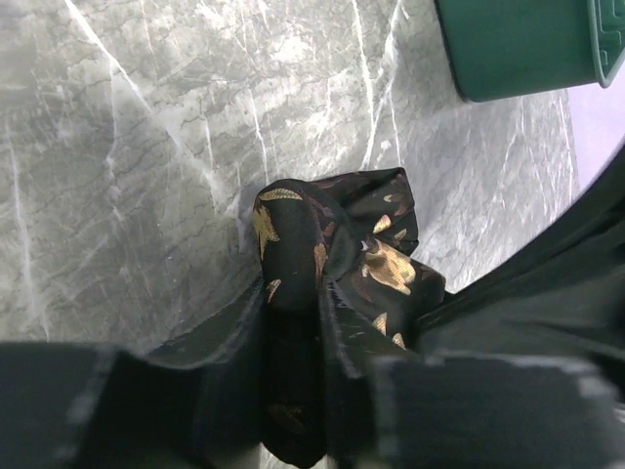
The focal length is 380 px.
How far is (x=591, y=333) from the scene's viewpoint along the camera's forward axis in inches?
5.40

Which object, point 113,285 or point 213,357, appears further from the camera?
point 113,285

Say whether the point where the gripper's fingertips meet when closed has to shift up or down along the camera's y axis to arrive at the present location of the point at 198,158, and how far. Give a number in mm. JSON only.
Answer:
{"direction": "up", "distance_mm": 46}

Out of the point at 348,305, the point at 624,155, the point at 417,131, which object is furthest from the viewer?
the point at 417,131

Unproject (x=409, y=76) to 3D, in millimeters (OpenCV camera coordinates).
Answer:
(60, -98, 232)

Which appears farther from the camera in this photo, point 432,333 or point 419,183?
point 419,183

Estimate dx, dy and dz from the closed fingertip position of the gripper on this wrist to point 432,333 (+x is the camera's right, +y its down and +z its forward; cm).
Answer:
(5.4, 2.1, 0.4)

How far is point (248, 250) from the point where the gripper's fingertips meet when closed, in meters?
0.023

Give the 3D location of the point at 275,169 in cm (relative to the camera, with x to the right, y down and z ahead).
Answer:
(-1.5, -2.9, 16.3)

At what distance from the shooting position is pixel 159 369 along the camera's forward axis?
43mm

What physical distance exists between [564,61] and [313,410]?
0.765 ft

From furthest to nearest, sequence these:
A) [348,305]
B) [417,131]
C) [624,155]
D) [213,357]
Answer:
[417,131] → [624,155] → [348,305] → [213,357]

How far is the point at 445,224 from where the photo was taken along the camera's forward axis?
0.864 feet

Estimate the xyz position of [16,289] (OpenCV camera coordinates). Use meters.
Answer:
(-0.081, 0.014, 0.103)

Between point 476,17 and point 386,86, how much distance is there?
0.267ft

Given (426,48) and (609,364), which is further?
(426,48)

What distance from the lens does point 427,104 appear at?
0.805 ft

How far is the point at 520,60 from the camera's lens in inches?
9.12

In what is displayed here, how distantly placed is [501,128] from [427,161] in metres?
0.132

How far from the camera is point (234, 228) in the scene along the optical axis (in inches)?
5.89

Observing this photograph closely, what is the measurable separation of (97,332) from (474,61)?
26.4 cm

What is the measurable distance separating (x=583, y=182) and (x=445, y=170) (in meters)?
0.391

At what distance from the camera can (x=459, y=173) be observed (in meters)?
0.277

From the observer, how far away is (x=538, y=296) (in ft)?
0.441

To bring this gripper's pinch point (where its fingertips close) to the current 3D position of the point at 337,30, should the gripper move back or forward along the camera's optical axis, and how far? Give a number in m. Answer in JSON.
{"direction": "forward", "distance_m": 0.039}

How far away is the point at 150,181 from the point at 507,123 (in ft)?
1.058

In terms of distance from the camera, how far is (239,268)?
0.152 metres
